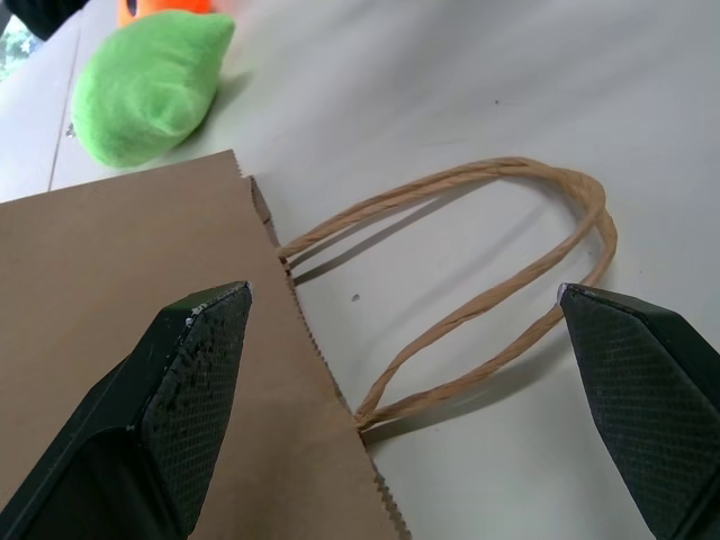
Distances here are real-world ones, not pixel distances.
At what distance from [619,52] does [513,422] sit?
0.13 metres

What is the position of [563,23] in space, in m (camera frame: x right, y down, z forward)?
(0.077, -0.094, 0.166)

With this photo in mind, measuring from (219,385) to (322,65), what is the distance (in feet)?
0.63

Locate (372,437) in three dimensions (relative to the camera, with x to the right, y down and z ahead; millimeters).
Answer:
(4, 45, 122)

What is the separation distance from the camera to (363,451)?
4.67 inches

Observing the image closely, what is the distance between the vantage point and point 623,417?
0.251ft

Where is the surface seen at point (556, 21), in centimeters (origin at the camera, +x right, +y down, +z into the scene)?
(7.5, -9.5, 16.8)

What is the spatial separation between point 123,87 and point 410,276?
0.600 feet

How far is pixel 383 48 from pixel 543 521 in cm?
19.8

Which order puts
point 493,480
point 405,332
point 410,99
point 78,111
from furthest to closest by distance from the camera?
point 78,111, point 410,99, point 405,332, point 493,480

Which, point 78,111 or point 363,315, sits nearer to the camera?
point 363,315

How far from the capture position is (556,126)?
147 millimetres

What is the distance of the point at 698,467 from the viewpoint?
0.06 m

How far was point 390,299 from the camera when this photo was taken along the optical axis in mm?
147

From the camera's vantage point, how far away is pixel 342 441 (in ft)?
0.39

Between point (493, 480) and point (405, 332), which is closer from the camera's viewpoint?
point (493, 480)

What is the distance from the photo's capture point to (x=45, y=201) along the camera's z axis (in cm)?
17.7

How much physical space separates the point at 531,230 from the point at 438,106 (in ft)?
0.23

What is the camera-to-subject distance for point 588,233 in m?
0.13

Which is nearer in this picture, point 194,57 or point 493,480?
point 493,480

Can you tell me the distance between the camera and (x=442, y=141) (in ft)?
0.55

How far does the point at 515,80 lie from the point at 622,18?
0.132ft

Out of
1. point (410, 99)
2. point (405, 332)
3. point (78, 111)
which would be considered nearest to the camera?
point (405, 332)
